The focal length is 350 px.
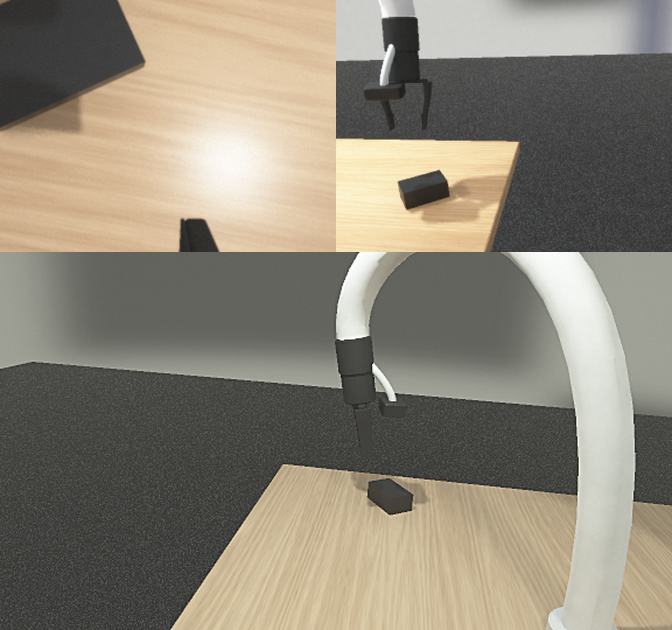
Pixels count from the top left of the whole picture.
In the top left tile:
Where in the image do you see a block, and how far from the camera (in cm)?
(39,50), 15.9 cm

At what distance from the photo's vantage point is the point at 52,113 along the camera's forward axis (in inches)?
7.76

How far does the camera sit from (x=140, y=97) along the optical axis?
20.1 centimetres

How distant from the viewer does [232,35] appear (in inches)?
7.97

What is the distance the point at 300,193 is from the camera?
0.214 metres

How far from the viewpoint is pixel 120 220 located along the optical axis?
20.6 centimetres

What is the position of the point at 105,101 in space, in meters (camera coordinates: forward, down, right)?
(0.199, -0.014, -0.036)

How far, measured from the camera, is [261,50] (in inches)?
8.06

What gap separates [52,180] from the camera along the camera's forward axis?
201 mm

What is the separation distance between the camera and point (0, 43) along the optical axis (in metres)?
0.157

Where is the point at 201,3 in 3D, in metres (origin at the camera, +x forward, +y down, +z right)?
(0.199, -0.070, 0.019)
